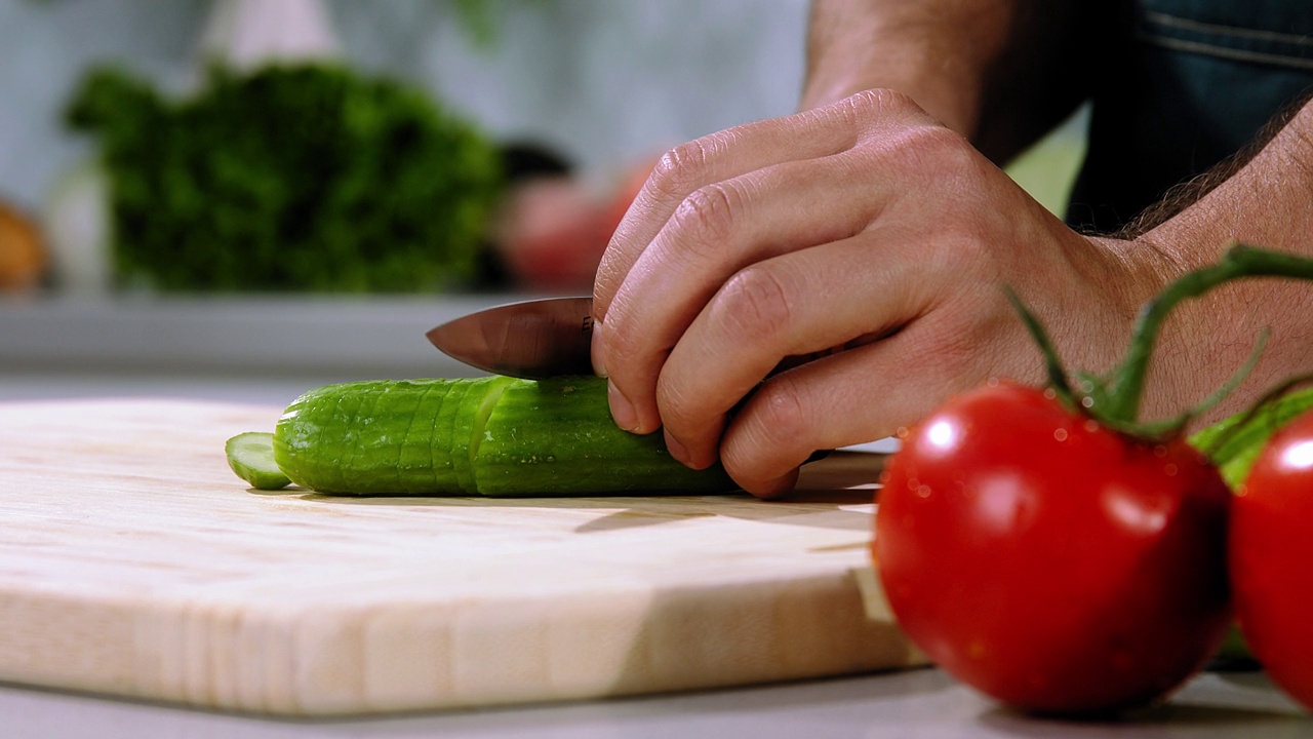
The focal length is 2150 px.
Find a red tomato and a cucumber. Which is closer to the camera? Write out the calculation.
Red tomato: at (1053, 552), depth ≈ 38.4 cm
Cucumber: at (473, 439), depth ≈ 57.6 cm
Depths: 38.4 < 57.6
Answer: red tomato
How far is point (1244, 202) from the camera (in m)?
0.578
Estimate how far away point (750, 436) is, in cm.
54.3
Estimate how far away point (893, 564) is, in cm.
40.2
